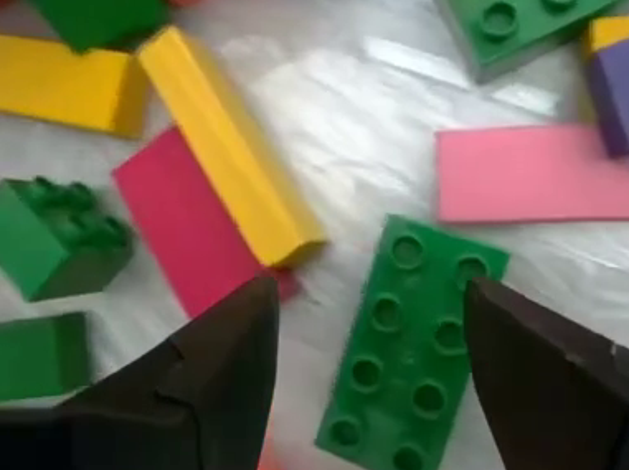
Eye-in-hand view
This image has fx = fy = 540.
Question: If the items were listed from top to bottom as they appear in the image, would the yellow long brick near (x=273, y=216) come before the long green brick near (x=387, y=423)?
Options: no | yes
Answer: yes

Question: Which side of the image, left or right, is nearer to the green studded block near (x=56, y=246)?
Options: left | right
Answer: left

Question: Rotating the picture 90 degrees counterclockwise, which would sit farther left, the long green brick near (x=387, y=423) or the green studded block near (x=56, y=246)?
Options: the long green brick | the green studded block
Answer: the green studded block

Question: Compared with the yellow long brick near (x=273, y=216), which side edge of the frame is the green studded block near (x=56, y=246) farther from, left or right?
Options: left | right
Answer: right

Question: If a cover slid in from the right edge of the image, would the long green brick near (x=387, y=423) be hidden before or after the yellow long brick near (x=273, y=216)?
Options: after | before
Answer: before

